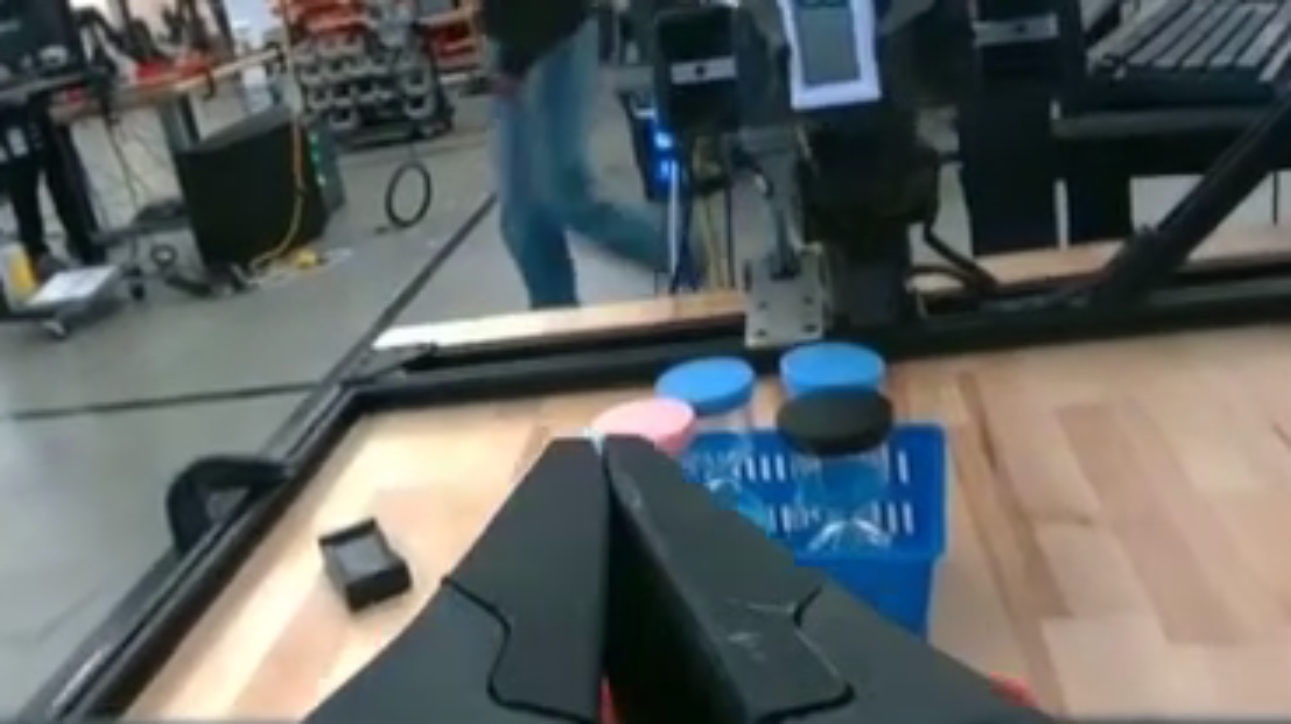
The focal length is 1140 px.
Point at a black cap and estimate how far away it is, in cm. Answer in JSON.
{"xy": [830, 424], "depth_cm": 44.1}
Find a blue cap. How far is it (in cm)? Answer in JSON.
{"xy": [708, 382], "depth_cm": 50.4}
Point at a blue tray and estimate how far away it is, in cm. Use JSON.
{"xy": [886, 571], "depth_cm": 43.4}
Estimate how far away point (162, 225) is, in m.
5.063
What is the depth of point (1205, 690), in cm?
40.4
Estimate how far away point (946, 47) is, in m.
0.488
